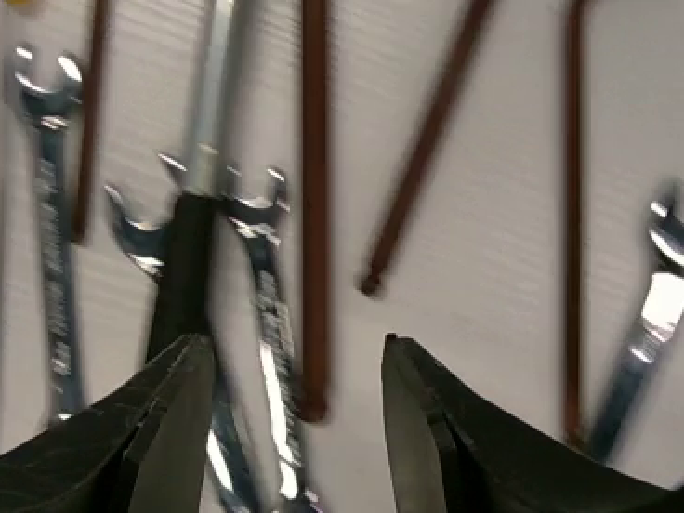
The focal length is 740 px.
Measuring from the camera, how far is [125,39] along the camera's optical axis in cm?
21.6

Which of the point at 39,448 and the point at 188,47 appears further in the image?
the point at 188,47

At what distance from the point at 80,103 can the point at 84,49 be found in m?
0.02

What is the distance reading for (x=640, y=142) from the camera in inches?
8.73

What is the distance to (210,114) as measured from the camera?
209 millimetres

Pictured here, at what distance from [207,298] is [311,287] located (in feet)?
0.10

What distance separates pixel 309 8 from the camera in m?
0.21

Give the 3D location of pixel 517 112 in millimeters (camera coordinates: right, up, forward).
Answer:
(52, 43, 220)

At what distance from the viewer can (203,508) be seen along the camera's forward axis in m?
0.23

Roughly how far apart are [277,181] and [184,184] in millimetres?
29

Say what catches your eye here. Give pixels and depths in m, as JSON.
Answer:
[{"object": "lone wrench", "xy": [664, 302], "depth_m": 0.226}, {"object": "hex key", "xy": [571, 179], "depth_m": 0.221}]

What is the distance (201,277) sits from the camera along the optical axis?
0.21 meters

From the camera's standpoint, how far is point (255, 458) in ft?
0.75

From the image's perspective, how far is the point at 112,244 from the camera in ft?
0.73

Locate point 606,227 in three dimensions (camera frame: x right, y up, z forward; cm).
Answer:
(7.9, 0.9, 22.4)

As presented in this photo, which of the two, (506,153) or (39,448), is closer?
(39,448)

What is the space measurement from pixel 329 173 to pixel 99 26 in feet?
0.27
